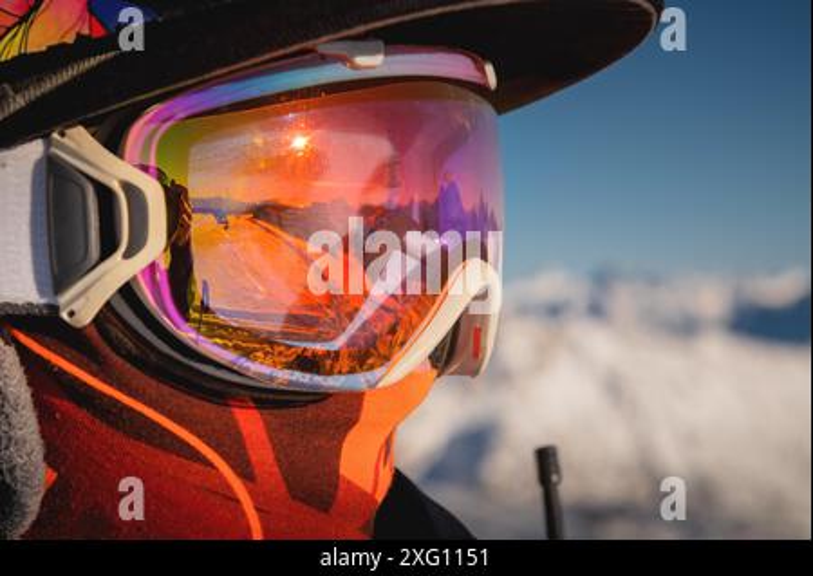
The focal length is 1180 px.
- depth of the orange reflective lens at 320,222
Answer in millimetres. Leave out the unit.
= 407
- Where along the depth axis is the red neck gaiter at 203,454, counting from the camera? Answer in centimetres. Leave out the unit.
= 40.4
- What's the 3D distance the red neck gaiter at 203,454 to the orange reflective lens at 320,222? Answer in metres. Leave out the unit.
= 0.089
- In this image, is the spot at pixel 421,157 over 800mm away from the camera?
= no
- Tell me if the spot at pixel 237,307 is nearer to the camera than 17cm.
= no
